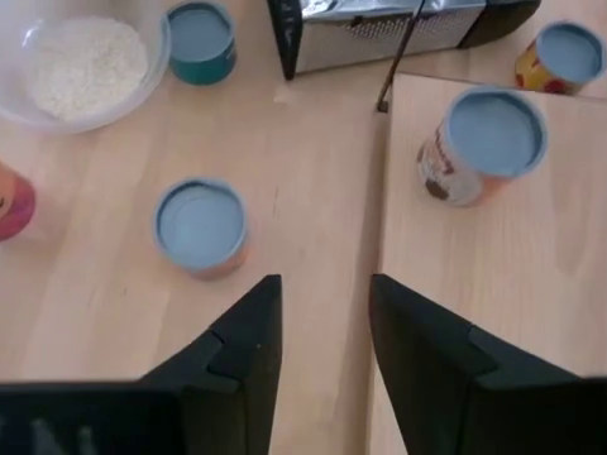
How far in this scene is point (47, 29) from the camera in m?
0.352

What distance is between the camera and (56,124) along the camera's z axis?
0.300 meters

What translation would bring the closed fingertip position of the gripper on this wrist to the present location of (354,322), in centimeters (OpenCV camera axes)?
(3.2, 5.6, 21.0)

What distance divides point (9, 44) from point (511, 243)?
1.415 feet

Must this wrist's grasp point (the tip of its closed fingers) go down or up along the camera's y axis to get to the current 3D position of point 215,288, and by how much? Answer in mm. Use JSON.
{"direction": "down", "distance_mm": 30}

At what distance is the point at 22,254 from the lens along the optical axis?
317 mm

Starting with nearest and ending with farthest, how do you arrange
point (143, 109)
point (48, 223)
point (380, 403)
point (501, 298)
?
point (380, 403), point (501, 298), point (48, 223), point (143, 109)

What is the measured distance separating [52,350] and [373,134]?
312 mm

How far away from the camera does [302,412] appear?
30.0 cm

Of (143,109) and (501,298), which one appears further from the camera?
(143,109)

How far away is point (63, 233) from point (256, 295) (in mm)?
299

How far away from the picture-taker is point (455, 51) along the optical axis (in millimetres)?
396

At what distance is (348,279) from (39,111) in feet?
0.954

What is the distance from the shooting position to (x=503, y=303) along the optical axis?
286 millimetres

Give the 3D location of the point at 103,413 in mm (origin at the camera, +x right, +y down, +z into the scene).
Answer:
(-16, 15, 33)

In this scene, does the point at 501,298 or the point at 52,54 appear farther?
the point at 52,54

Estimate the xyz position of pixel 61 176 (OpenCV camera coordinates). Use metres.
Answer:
(-0.204, -0.043, 0.336)

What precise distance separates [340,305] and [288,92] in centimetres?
19.4

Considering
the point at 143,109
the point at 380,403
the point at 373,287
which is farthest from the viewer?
the point at 143,109

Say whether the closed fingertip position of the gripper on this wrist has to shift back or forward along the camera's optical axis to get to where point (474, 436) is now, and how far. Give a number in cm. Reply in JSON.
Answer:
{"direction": "back", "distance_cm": 5.0}

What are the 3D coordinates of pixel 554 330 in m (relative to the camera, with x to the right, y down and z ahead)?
(0.171, 0.070, 0.284)

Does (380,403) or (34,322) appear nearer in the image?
(380,403)

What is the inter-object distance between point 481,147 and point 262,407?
238 millimetres

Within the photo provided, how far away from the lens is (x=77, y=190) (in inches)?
13.16

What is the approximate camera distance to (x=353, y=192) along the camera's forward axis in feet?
1.145

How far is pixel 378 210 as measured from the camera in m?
0.346

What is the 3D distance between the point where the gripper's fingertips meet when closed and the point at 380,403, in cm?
18.6
